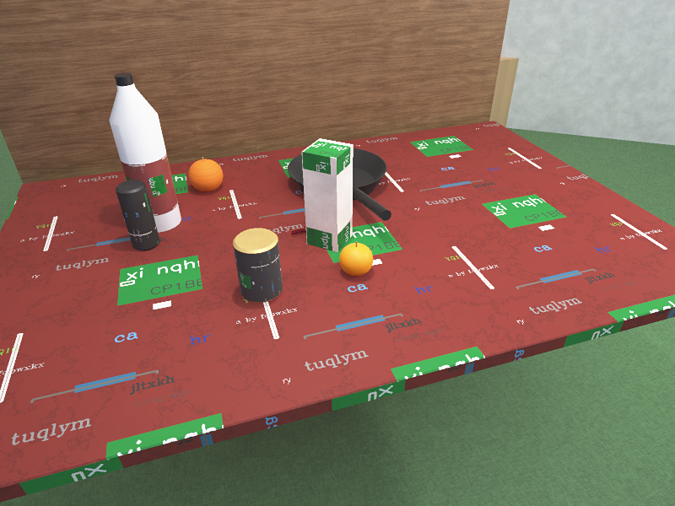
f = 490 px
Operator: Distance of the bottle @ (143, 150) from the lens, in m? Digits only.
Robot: 0.928
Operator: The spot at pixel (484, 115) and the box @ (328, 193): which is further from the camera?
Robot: spot at pixel (484, 115)
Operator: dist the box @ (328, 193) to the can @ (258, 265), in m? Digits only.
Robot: 0.199
